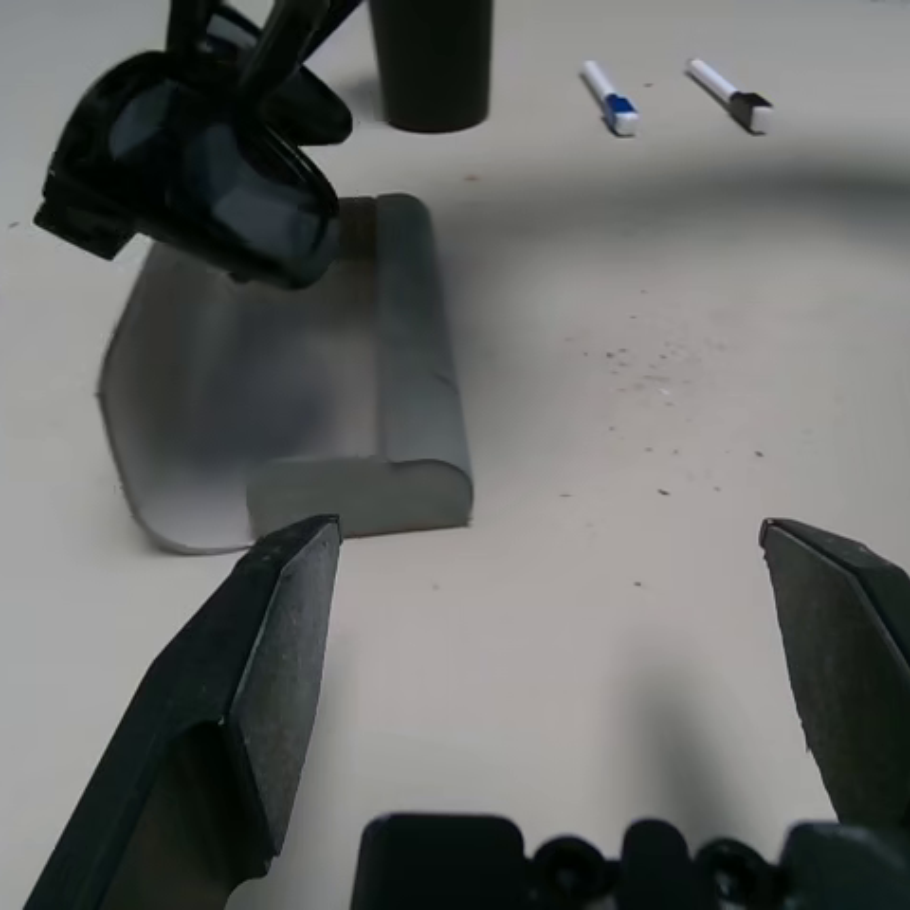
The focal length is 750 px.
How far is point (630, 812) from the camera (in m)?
0.141
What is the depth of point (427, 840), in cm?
6.0
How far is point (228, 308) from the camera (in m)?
0.266
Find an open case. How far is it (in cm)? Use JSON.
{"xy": [281, 406], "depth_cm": 23.0}
